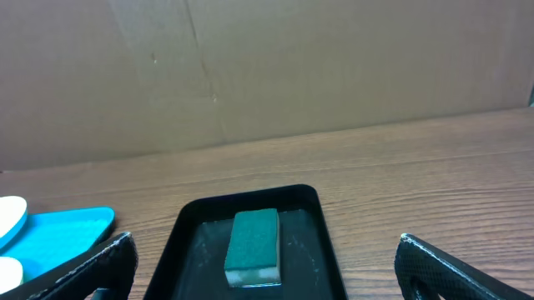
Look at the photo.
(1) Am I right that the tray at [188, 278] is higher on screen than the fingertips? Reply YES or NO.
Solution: NO
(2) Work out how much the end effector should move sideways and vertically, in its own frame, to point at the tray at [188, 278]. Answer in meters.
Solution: 0.090 left, then 0.198 down
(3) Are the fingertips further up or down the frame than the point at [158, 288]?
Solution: up
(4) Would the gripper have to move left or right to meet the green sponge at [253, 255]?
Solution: left
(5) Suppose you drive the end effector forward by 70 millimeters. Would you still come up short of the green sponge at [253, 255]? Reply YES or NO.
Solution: YES
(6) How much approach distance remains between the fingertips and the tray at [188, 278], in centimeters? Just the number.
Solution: 15.1
